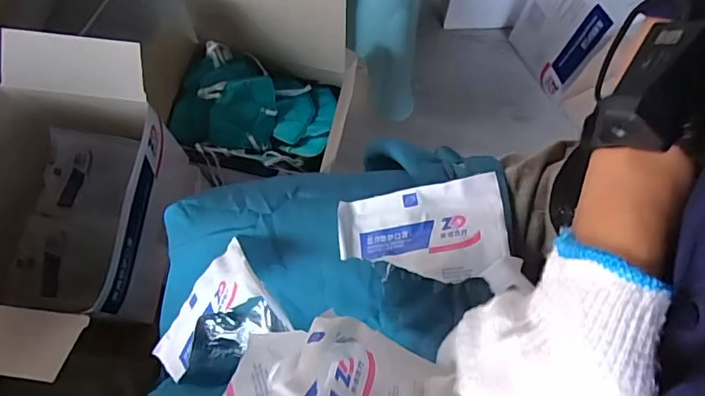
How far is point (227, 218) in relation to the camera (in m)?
0.444

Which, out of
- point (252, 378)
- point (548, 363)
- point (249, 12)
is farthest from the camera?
point (249, 12)

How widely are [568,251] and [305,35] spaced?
23.65 inches

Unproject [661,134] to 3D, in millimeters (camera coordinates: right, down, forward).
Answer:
(147, -30, 244)

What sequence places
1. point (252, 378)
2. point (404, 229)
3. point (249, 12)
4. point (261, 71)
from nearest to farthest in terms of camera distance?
point (252, 378)
point (404, 229)
point (249, 12)
point (261, 71)

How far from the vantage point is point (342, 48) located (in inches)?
30.67

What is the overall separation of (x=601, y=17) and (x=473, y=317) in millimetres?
689

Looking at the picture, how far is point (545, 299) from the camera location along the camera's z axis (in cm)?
26.8

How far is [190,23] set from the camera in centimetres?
80.1

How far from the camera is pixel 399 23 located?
2.646 feet

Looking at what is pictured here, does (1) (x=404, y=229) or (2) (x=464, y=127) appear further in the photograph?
(2) (x=464, y=127)

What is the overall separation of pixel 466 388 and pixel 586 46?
753mm

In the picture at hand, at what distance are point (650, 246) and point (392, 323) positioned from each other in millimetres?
222

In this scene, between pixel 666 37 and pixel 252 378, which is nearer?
pixel 666 37

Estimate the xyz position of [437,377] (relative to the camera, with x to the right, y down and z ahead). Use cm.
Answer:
(5.7, 12.0, 34.2)

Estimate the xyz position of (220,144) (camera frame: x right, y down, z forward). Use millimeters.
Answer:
(-213, -86, 829)

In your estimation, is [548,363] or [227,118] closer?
[548,363]

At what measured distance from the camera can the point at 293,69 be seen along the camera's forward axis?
0.855 m

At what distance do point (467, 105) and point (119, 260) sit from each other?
2.251 feet

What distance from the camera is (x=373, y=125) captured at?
0.964 meters

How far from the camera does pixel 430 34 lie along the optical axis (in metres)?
1.050

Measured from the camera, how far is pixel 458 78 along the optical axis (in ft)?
3.392

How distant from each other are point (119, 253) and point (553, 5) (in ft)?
2.595
